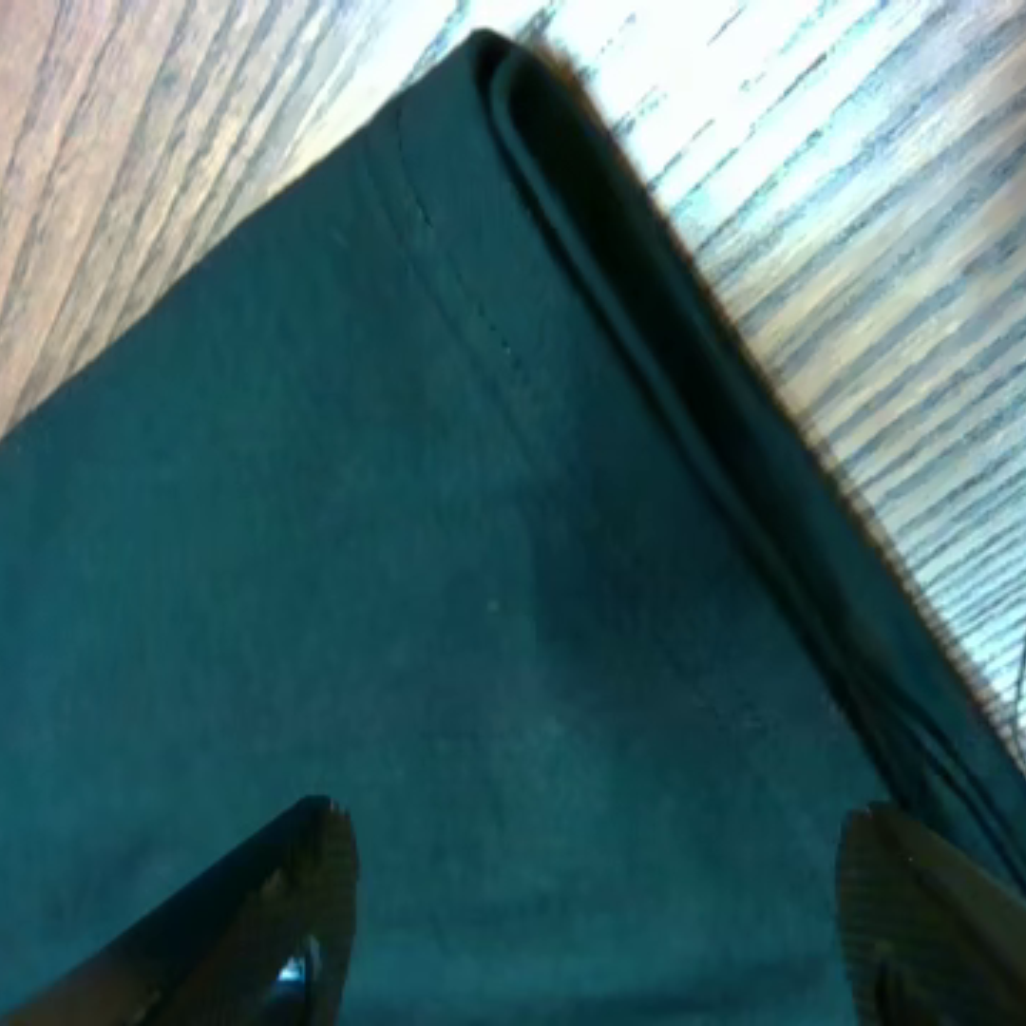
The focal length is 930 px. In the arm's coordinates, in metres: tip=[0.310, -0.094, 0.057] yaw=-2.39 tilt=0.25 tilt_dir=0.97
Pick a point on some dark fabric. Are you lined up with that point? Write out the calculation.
Dark fabric: pixel (408, 554)
Going straight down, the gripper lands at: (688, 558)
Error right in the picture ~ -0.049 m
Error up in the picture ~ -0.009 m
Picture right, in the arm's axes = (cos(yaw), sin(yaw)) = (cos(-2.39), sin(-2.39)) = (-0.731, -0.683)
Picture up, in the arm's axes = (-sin(yaw), cos(yaw)) = (0.683, -0.731)
Move = error right * picture right + error up * picture up = -0.049 * (-0.731, -0.683) + (-0.009) * (0.683, -0.731) = (0.030, 0.040) m
Goal = tip + move = (0.310, -0.094) + (0.030, 0.040) = (0.340, -0.054) m
Length of the move = sqrt(0.030**2 + 0.040**2) = 0.050 m
Lined up (within 0.02 m)? 0.050 >= 0.02, so no
